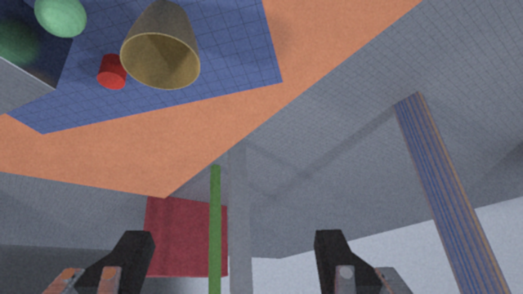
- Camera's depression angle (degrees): 29°
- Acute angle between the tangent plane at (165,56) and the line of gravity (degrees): 14°
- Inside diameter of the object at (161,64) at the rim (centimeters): 7 centimetres
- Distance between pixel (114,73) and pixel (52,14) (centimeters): 8 centimetres
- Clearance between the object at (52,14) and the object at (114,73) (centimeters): 5 centimetres
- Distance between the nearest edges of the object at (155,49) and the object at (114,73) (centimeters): 5 centimetres
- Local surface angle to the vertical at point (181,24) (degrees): 12°
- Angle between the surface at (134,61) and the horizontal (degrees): 81°
